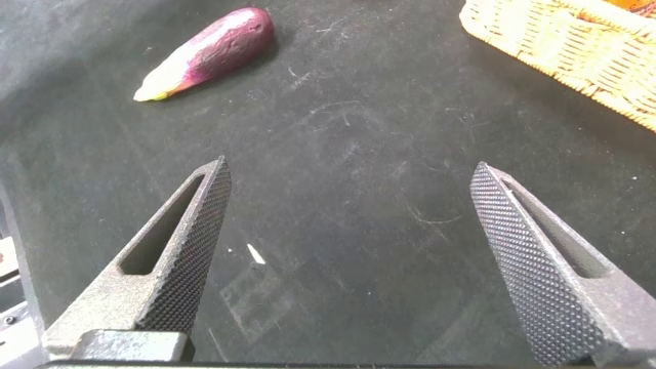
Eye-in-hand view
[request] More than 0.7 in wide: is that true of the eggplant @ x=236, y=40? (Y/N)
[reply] Y.
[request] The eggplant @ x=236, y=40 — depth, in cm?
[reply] 32.1
